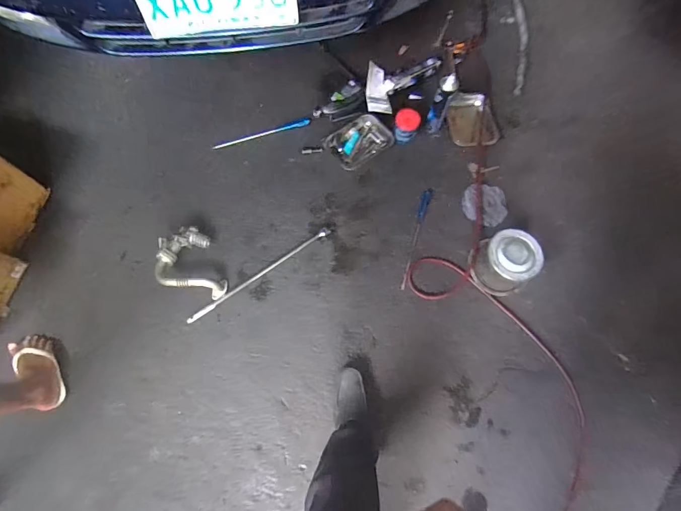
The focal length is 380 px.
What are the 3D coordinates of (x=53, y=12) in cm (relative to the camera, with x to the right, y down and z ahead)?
(-77.1, -65.2, 101.7)

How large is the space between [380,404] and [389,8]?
1204 millimetres

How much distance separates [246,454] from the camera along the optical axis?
1.17m

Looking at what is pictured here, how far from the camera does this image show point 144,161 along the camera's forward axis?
4.852 ft

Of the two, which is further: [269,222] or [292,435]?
[269,222]

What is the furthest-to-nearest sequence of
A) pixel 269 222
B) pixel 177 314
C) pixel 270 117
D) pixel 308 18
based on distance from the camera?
pixel 270 117
pixel 269 222
pixel 177 314
pixel 308 18

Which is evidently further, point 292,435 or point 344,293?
point 344,293

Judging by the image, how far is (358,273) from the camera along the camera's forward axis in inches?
52.63

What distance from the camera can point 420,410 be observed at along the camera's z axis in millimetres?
1197

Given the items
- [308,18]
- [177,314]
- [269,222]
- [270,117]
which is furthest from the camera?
[270,117]

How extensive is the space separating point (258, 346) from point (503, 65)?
1571mm

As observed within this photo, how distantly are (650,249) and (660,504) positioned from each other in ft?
2.47

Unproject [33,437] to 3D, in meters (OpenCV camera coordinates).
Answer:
(-0.933, 0.552, 1.150)

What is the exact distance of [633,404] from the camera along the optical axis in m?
1.32

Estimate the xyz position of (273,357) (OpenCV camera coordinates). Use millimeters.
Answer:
(-218, 332, 1238)

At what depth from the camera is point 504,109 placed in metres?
1.62

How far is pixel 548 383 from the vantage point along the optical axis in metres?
1.19

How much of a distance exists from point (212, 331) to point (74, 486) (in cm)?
60.6

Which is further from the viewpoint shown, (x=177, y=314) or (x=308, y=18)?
(x=177, y=314)

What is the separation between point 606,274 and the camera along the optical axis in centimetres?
134.1

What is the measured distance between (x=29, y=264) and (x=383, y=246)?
125.0 cm

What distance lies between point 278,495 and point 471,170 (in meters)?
1.28

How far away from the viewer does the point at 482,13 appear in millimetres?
1727
